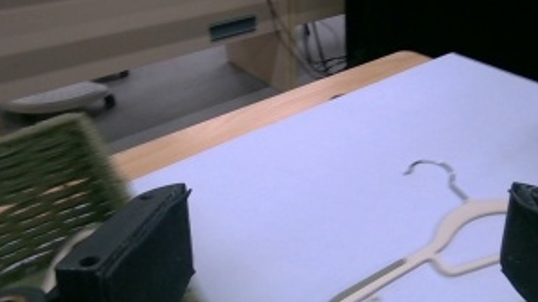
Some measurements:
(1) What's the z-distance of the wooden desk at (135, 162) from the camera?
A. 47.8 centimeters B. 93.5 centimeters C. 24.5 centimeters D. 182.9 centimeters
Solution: A
